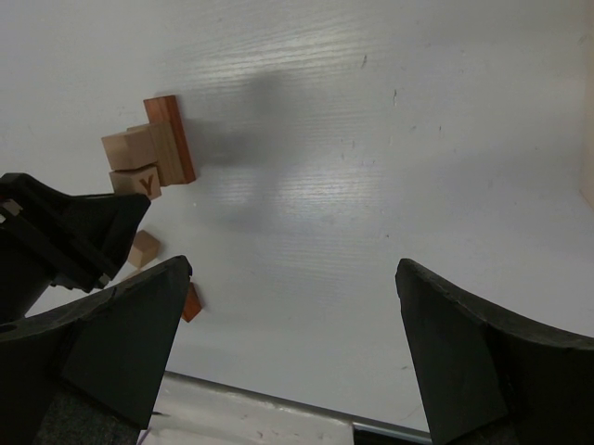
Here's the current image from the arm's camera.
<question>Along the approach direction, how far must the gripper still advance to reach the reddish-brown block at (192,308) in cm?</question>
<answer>12.8 centimetres</answer>
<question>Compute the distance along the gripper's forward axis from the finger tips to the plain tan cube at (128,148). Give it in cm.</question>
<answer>16.6 centimetres</answer>
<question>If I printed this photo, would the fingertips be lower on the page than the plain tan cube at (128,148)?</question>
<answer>yes</answer>
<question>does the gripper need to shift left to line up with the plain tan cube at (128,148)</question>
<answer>yes</answer>
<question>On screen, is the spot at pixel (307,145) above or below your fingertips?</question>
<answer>above</answer>
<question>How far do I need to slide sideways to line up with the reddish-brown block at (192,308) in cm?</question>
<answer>13.8 centimetres left</answer>
